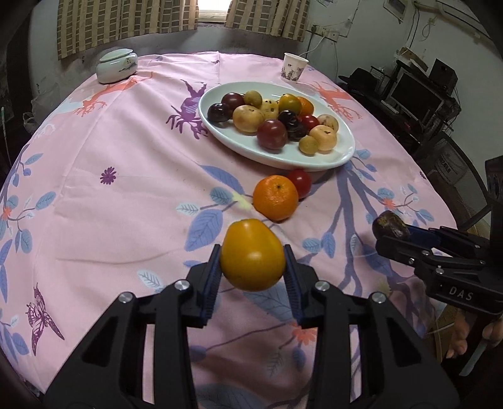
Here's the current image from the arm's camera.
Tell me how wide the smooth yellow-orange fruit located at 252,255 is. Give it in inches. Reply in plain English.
The breadth of the smooth yellow-orange fruit located at 252,255 is about 1.4 in.
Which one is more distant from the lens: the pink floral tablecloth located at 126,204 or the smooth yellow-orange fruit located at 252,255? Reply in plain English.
In this photo, of the pink floral tablecloth located at 126,204 and the smooth yellow-orange fruit located at 252,255, the more distant one is the pink floral tablecloth.
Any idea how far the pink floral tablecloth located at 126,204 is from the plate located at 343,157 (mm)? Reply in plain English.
Going straight from the pink floral tablecloth located at 126,204 to the plate located at 343,157 covers 275 mm.
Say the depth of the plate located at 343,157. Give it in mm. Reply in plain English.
Relative to the camera, the plate located at 343,157 sits at a depth of 242 mm.
